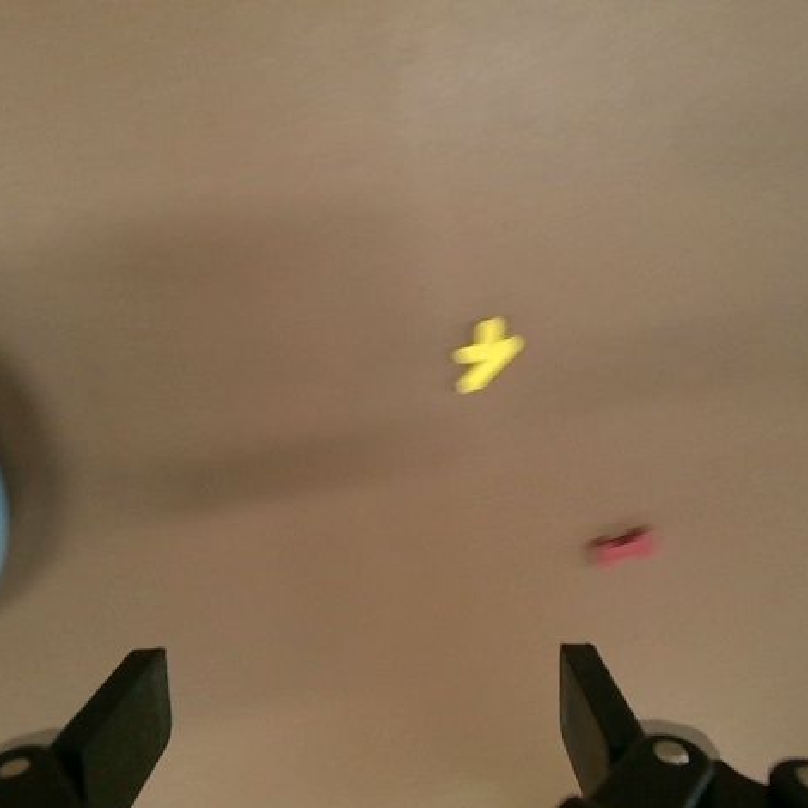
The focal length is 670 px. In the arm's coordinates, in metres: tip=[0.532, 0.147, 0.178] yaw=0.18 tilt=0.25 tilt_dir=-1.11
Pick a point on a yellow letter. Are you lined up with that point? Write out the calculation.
Yellow letter: pixel (489, 355)
Where the gripper would land: (356, 409)
Offset right in the picture ≈ 0.065 m
Offset up in the picture ≈ 0.028 m
Picture right, in the arm's axes = (cos(yaw), sin(yaw)) = (cos(0.18), sin(0.18)) = (0.984, 0.179)
Picture up, in the arm's axes = (-sin(yaw), cos(yaw)) = (-0.179, 0.984)
Move = offset right · picture right + offset up · picture up = 0.065 · (0.984, 0.179) + 0.028 · (-0.179, 0.984) = (0.059, 0.039) m
Target = tip + move = (0.532, 0.147) + (0.059, 0.039) = (0.591, 0.186) m
Distance to move = √(0.059² + 0.039²) = 0.071 m
Lined up (within 0.02 m)? 0.071 ≥ 0.02, so no
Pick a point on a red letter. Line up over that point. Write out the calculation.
Red letter: pixel (621, 545)
Where the gripper would land: (356, 409)
Offset right in the picture ≈ 0.146 m
Offset up in the picture ≈ -0.087 m
Picture right, in the arm's axes = (cos(yaw), sin(yaw)) = (cos(0.18), sin(0.18)) = (0.984, 0.179)
Picture up, in the arm's axes = (-sin(yaw), cos(yaw)) = (-0.179, 0.984)
Move = offset right · picture right + offset up · picture up = 0.146 · (0.984, 0.179) + (-0.087) · (-0.179, 0.984) = (0.159, -0.059) m
Target = tip + move = (0.532, 0.147) + (0.159, -0.059) = (0.691, 0.088) m
Distance to move = √(0.159² + (-0.059)²) = 0.170 m
Lined up before the move (within 0.02 m)? 0.170 ≥ 0.02, so no
